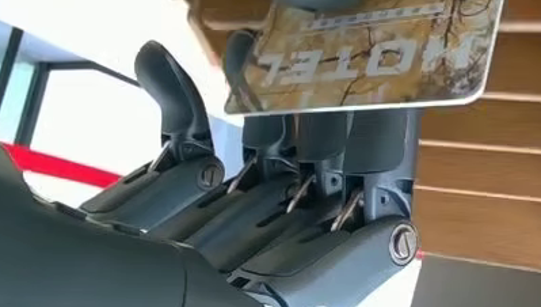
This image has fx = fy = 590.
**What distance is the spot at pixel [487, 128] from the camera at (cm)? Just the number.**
16.8

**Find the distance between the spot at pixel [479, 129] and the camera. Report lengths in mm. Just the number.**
170

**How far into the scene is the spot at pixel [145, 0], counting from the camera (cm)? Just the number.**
41.9

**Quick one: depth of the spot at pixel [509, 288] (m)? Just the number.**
0.271

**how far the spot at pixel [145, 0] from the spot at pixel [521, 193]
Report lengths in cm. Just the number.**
31.5

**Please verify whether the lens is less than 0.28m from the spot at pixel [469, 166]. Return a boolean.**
true

